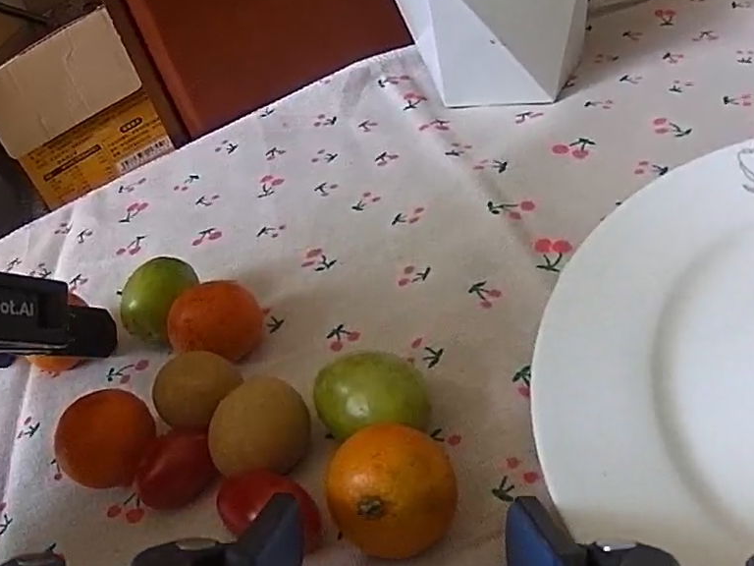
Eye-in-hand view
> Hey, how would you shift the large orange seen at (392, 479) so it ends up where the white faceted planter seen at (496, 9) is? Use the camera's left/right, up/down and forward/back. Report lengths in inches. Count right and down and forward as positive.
(1.7, -6.7, 4.9)
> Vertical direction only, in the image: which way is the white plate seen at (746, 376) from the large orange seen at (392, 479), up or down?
up
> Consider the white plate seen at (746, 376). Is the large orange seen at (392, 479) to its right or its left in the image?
left
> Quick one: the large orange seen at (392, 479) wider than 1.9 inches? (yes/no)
No.
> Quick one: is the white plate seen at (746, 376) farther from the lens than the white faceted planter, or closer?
closer
